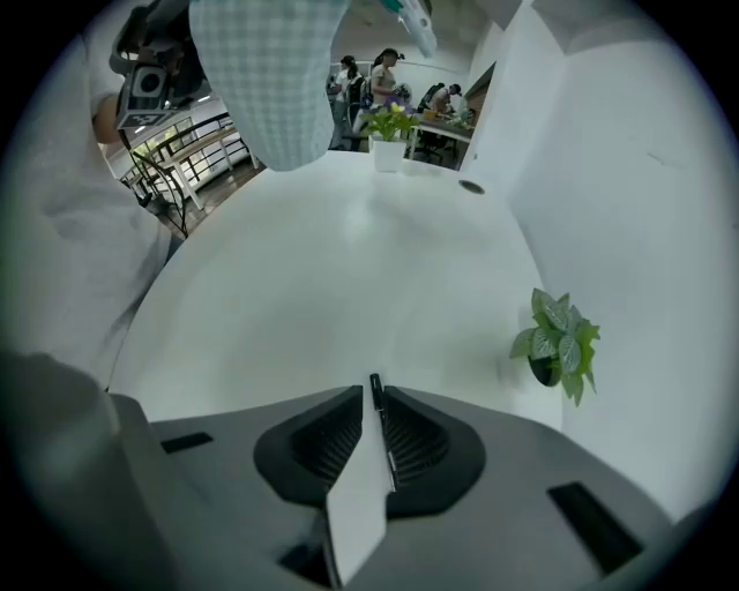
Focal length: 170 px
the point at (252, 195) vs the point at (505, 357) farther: The point at (252, 195)
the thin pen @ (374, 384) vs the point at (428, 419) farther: The thin pen @ (374, 384)
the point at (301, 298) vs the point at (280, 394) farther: The point at (301, 298)
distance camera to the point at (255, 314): 0.17 m
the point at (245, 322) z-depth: 0.16 m
